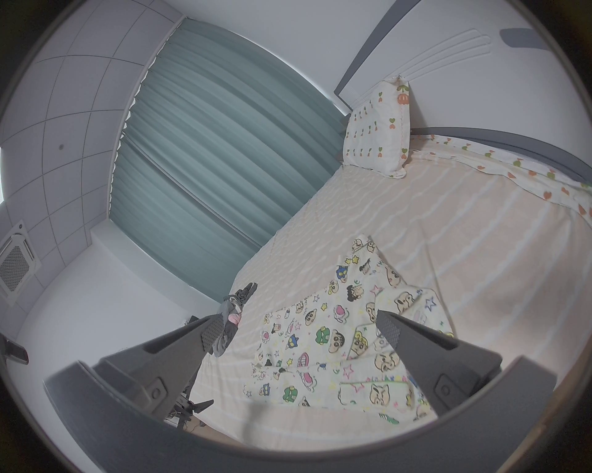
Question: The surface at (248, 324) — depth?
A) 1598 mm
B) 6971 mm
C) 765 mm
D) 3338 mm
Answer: C

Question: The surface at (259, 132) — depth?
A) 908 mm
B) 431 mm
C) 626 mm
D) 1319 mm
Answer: D

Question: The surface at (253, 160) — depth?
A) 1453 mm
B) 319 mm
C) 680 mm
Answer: A

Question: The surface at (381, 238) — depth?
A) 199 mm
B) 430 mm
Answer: B

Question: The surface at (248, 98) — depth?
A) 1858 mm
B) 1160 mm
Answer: B

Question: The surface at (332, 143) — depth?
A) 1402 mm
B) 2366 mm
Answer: A

